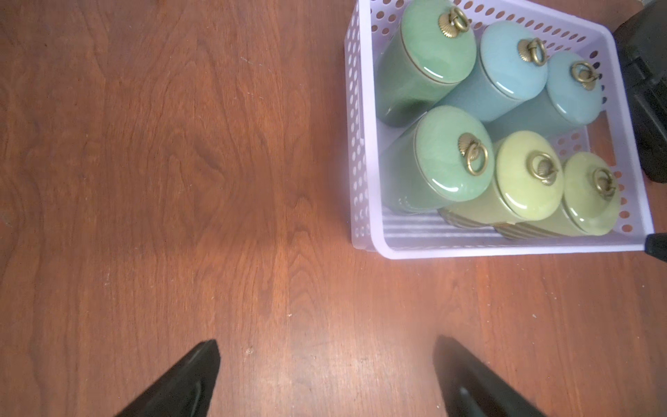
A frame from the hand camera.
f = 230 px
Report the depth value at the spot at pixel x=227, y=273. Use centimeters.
21.7cm
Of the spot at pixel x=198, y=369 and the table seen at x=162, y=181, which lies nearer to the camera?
the spot at pixel x=198, y=369
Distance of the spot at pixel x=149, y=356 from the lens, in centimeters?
19.4cm
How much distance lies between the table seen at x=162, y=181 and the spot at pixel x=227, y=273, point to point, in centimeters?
9.8cm
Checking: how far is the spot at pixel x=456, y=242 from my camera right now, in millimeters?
285mm
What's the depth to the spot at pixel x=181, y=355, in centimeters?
19.9cm
